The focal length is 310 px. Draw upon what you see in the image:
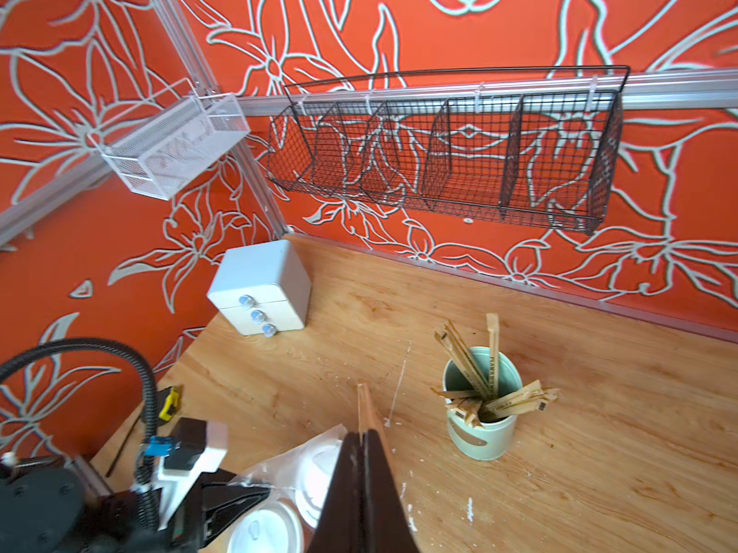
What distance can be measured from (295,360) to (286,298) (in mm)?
140

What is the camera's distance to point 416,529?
48.3 centimetres

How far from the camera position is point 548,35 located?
1.359ft

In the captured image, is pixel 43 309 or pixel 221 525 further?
pixel 43 309

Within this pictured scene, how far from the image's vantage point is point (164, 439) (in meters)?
0.320

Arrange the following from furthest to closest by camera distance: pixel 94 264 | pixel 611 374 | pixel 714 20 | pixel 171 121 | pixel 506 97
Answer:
1. pixel 171 121
2. pixel 94 264
3. pixel 611 374
4. pixel 506 97
5. pixel 714 20

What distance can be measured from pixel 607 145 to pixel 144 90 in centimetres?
88.0

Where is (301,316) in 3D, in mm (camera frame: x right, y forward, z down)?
(-164, 754, 90)

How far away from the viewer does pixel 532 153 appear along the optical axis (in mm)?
523

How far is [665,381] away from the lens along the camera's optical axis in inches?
20.99

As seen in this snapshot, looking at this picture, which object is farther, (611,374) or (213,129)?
(213,129)

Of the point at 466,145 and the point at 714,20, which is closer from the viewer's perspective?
the point at 714,20

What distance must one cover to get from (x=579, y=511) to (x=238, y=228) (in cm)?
96.8

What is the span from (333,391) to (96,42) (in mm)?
786

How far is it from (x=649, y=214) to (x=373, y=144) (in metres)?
0.494

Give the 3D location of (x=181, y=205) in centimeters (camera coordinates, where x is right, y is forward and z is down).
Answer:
(-48.1, 78.5, -17.1)

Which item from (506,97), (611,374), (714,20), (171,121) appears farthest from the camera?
(171,121)

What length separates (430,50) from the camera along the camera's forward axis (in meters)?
0.494

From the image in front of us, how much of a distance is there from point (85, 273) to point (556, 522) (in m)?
0.935

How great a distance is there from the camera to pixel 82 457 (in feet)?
2.254

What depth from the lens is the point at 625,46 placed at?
1.271ft

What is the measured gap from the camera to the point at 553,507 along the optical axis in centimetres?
46.5

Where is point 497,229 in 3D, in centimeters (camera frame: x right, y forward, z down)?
(27.2, 66.9, -9.3)
